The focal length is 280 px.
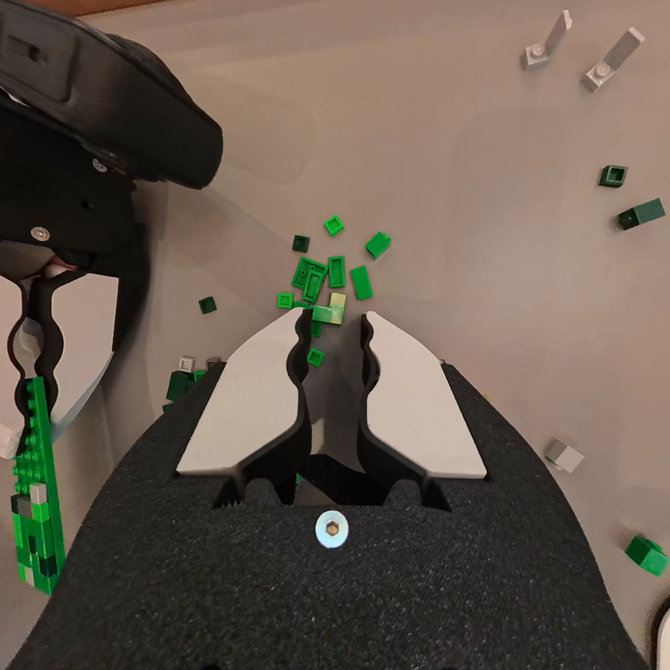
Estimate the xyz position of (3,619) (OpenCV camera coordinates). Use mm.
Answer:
(-231, 199, 196)

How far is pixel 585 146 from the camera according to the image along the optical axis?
12.7 cm

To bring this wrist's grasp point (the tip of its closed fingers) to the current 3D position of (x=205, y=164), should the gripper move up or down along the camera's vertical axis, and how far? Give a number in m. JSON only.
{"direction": "up", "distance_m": 0.048}

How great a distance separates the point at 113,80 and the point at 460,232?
0.14 meters

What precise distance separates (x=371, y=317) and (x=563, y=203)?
0.10 meters

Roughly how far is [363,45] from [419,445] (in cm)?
18.9

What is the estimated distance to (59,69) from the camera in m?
0.07

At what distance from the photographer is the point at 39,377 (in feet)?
0.43

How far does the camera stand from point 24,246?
0.13 m

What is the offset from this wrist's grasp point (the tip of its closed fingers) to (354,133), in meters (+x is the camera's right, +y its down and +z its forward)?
(0.010, -0.095, 0.002)

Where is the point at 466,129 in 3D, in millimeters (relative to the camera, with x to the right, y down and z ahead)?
(63, -99, 136)

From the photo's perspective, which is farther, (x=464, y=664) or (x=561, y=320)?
(x=561, y=320)

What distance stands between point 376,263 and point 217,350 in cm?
10.2

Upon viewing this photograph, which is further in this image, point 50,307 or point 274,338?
point 50,307

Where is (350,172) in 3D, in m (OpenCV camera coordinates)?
(0.008, -0.084, 0.146)

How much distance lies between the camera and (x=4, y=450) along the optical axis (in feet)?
0.41

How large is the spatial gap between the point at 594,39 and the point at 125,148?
0.645 ft

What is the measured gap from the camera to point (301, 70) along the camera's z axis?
0.15 meters

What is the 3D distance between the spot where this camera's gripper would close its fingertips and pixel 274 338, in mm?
47

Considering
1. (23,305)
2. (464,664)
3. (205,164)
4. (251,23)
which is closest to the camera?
(464,664)

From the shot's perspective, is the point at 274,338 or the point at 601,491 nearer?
the point at 274,338

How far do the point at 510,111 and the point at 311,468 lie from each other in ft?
0.67

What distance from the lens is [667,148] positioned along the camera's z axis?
12.2 centimetres

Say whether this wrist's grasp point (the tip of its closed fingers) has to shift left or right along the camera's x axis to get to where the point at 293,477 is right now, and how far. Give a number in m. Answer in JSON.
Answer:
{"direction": "left", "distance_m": 0.022}

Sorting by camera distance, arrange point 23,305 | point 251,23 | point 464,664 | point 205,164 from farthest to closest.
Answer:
point 251,23, point 23,305, point 205,164, point 464,664

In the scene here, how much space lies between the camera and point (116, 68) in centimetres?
6.8

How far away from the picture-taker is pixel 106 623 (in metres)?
0.04
